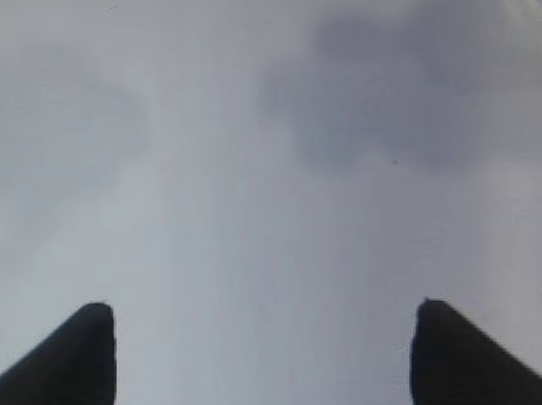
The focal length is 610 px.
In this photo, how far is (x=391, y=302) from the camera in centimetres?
27.0

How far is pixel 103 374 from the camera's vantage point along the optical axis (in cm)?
11.0

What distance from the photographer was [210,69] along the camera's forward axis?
10.20 inches

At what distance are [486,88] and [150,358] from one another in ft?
0.613

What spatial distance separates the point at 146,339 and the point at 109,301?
0.076 ft

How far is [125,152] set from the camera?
0.847 ft

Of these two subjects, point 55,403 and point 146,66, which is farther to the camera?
point 146,66

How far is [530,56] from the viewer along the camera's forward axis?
0.269 meters

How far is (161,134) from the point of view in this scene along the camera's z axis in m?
0.259

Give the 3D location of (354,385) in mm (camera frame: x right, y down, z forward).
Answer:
(36, 80, 271)

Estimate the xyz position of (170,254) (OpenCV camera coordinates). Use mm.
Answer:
(-43, 22, 262)

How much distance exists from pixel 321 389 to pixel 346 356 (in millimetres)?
18

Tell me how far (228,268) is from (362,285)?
0.194 feet

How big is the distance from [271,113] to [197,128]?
3.2cm

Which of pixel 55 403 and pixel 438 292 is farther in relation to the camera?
pixel 438 292

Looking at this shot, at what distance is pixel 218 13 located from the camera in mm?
258

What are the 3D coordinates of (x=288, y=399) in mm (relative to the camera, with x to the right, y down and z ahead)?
(7, 86, 269)

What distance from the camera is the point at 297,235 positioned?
26.6 centimetres

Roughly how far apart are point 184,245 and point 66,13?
11.0 centimetres

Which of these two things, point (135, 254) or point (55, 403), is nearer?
point (55, 403)

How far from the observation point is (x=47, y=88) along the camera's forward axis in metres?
0.254
